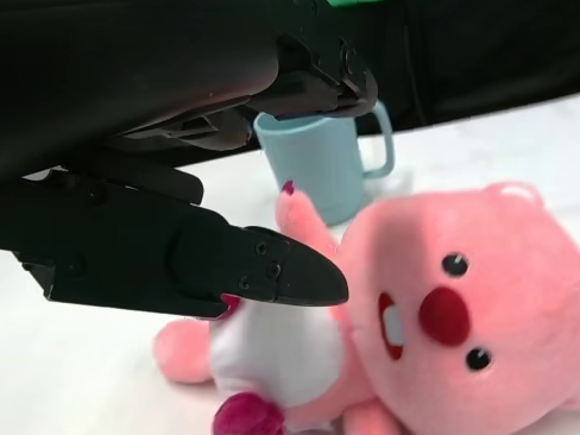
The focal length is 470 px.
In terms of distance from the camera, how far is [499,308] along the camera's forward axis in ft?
0.632

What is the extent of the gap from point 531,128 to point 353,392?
13.98 inches

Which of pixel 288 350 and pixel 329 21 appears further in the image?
pixel 288 350

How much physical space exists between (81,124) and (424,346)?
6.83 inches

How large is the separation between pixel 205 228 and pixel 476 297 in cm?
13.0

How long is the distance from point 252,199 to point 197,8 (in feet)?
1.411

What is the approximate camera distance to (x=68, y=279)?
93 millimetres

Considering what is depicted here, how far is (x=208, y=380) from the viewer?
1.038 feet

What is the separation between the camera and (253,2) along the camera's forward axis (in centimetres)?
7.8

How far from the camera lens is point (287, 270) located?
0.419 feet

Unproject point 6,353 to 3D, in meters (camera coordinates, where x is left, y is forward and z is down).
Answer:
(0.241, 0.399, 0.116)

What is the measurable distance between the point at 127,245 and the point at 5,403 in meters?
0.336

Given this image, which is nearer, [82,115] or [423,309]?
[82,115]

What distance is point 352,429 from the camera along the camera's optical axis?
0.227m

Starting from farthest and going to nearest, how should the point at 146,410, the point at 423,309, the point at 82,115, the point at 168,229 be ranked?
the point at 146,410 > the point at 423,309 > the point at 168,229 > the point at 82,115

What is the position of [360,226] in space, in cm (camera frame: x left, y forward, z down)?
(-3.3, 22.4, 0.4)

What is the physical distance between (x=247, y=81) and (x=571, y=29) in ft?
2.797

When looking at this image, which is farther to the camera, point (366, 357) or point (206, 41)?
point (366, 357)

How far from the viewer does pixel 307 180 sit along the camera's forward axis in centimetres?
39.2

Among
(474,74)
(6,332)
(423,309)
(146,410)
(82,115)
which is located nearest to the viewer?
(82,115)

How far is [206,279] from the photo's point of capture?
0.112 m

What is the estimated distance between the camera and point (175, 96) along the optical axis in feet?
0.233

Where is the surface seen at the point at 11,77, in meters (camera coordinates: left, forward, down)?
(0.033, 0.054, -0.016)
